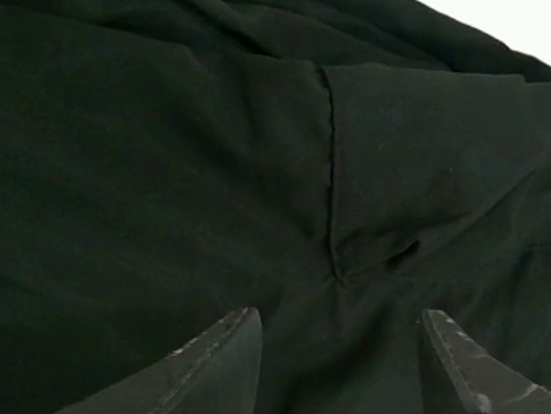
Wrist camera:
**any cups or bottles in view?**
No, none in view.

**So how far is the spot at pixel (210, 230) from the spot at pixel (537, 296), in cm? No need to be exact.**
16 centimetres

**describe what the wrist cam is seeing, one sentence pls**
A close-up of dark, wrinkled fabric with a seam running down it, with two worn gripper fingers at the bottom edge.

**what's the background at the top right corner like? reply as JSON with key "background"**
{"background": "plain white"}

